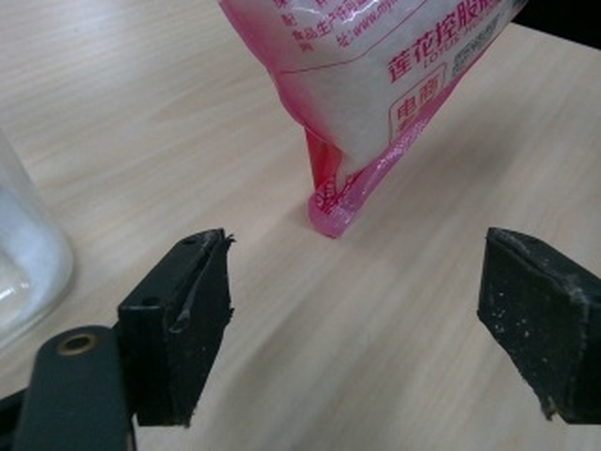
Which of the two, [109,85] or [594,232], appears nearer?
[594,232]

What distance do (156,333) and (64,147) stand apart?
15.4 cm

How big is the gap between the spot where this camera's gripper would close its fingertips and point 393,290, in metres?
0.039

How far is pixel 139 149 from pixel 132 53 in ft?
0.315

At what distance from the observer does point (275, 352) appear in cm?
12.7

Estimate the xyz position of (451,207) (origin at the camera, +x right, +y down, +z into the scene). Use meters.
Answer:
(0.066, -0.008, 0.173)

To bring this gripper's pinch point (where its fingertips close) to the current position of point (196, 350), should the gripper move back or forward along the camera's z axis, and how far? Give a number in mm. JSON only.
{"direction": "back", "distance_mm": 36}

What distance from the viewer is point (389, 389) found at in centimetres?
12.0

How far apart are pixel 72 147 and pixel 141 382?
0.153 meters

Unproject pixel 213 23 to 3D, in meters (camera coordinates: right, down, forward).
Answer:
(-0.060, -0.140, 0.285)

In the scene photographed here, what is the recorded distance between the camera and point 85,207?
16.3 cm

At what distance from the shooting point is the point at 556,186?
18.7 centimetres

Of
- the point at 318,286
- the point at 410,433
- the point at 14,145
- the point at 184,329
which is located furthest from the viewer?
the point at 14,145

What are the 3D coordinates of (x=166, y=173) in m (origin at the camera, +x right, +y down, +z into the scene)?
(-0.057, -0.022, 0.178)

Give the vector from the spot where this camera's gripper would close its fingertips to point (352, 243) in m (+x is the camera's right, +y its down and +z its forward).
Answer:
(0.004, -0.001, 0.044)

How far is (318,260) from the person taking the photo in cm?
15.1

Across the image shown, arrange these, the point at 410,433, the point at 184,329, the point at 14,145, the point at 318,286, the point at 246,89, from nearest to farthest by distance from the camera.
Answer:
the point at 184,329 → the point at 410,433 → the point at 318,286 → the point at 14,145 → the point at 246,89

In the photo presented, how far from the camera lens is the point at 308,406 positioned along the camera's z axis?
0.381 feet

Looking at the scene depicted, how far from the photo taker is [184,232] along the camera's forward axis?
0.157 m

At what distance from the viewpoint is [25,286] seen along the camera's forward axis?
0.453 feet

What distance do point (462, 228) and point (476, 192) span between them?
2.5cm

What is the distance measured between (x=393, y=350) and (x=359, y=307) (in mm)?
18

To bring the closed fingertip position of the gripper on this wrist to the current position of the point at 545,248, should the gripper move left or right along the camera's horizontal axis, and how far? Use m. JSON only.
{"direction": "right", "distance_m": 0.035}

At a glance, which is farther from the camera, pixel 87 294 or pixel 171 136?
pixel 171 136

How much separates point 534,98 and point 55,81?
274 millimetres

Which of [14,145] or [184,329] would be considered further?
[14,145]

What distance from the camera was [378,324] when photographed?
13.5 centimetres
